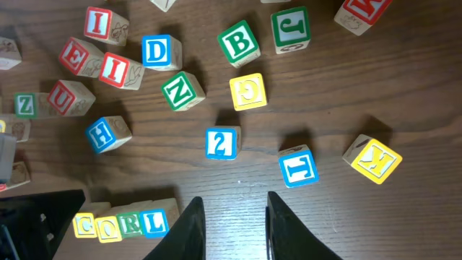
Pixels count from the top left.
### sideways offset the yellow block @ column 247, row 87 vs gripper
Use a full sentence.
To be in line with the yellow block @ column 247, row 87, the fingertips should slide 1.7cm to the right.

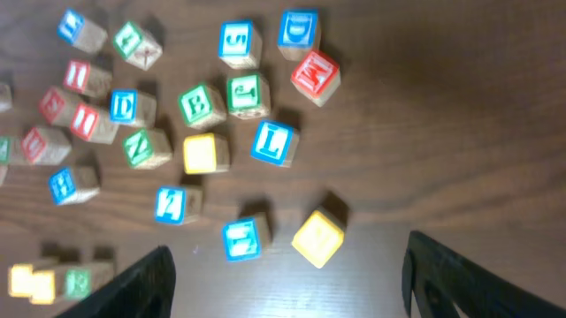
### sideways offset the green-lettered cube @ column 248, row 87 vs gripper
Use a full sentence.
To be in line with the green-lettered cube @ column 248, row 87, the fingertips should slide 2.8cm to the left.

